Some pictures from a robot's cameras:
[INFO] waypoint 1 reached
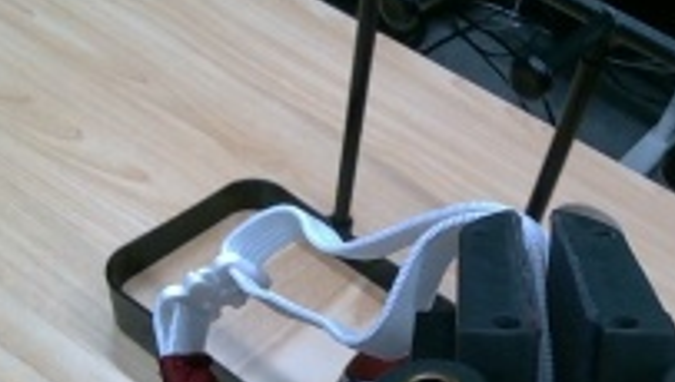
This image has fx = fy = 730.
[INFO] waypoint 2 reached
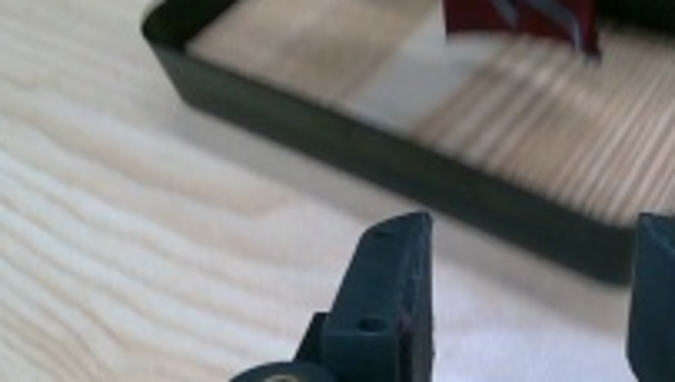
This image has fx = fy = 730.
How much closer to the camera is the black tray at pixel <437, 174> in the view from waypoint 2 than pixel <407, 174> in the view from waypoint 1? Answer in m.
0.245 m
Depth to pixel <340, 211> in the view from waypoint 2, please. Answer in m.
0.231 m
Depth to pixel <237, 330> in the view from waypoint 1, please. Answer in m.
0.333 m
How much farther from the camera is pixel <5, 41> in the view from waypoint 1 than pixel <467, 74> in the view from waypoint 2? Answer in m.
0.245 m
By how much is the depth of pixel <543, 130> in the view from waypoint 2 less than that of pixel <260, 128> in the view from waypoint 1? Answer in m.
0.240 m
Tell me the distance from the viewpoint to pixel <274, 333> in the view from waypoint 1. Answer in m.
0.334 m
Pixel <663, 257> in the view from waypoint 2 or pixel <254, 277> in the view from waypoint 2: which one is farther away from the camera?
pixel <254, 277> in the view from waypoint 2
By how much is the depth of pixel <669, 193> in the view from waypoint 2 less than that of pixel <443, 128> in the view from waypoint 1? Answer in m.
0.295 m
